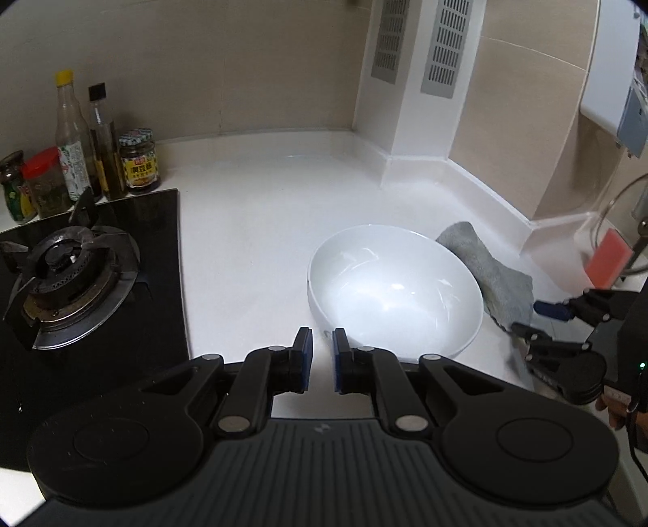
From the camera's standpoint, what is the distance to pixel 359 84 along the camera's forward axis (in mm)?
531

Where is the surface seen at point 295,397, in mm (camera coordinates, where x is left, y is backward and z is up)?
(25, -232, -108)

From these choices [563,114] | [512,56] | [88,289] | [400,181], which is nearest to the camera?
[88,289]

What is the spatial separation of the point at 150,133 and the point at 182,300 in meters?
0.289

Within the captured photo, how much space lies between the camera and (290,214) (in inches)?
16.87

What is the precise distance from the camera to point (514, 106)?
1.231 ft

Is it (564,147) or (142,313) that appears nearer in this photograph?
(142,313)

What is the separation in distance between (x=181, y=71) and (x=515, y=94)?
1.838 ft

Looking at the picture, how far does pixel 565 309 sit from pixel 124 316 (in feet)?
1.461

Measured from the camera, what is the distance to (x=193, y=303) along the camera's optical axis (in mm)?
290

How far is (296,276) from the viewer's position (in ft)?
1.107

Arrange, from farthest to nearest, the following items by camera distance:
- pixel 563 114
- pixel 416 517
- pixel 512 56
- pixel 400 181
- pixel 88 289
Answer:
pixel 400 181
pixel 512 56
pixel 563 114
pixel 88 289
pixel 416 517

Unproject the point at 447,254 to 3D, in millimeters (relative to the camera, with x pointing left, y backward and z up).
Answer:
(-123, -285, 13)

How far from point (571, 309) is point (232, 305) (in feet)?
1.138

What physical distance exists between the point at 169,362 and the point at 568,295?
561 millimetres

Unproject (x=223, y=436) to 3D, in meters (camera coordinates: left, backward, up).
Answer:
(0.022, -0.055, -0.037)

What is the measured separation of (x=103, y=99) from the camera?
311 millimetres

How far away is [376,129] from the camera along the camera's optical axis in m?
0.526

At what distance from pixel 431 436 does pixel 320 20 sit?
0.600 meters

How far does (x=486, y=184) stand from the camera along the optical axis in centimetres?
48.1

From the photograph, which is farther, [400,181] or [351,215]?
[400,181]

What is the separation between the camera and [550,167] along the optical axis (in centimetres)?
34.9

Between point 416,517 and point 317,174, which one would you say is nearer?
point 416,517
